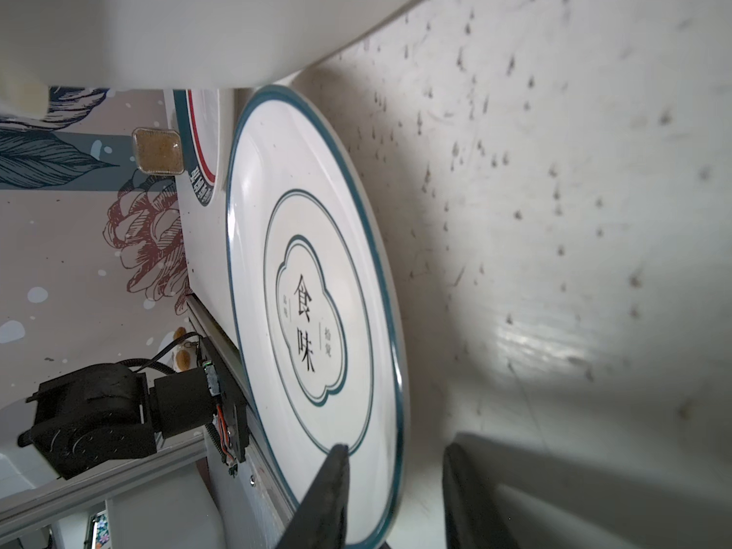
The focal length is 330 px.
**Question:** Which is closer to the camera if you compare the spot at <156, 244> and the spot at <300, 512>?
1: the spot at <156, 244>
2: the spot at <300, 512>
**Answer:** 2: the spot at <300, 512>

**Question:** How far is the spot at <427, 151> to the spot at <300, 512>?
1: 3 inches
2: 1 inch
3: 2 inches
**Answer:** 1: 3 inches

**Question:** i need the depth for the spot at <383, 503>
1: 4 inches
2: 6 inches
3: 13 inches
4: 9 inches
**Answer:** 1: 4 inches

